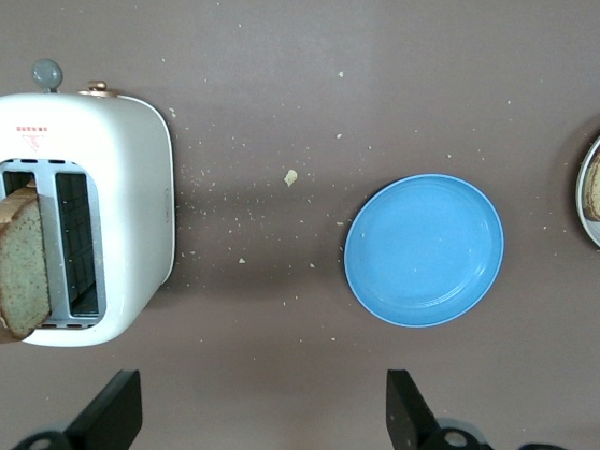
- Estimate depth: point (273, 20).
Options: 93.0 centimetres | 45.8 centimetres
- 45.8 centimetres
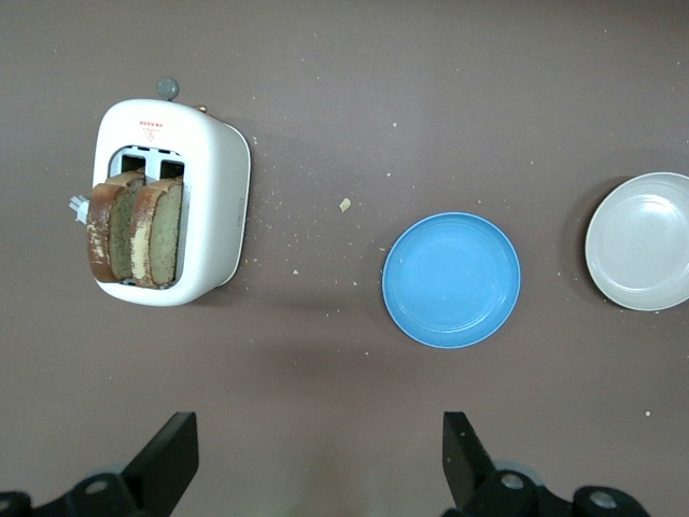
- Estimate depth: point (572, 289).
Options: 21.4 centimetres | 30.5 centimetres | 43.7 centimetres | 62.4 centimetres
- 62.4 centimetres
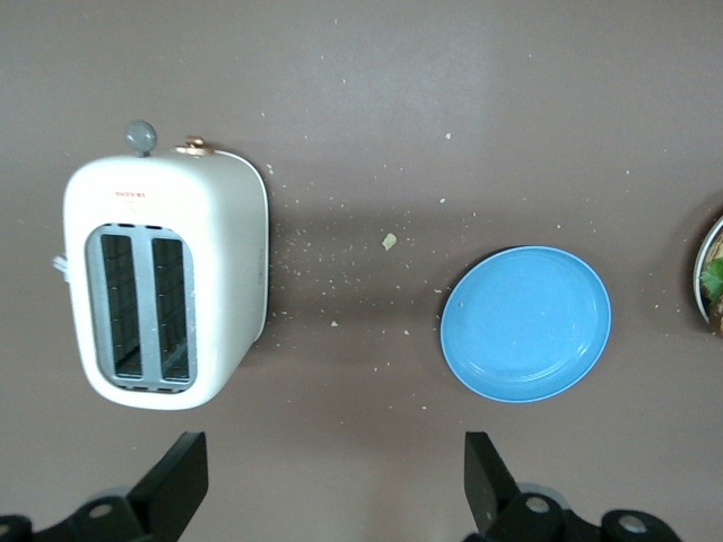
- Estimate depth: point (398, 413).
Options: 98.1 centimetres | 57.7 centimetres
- 57.7 centimetres
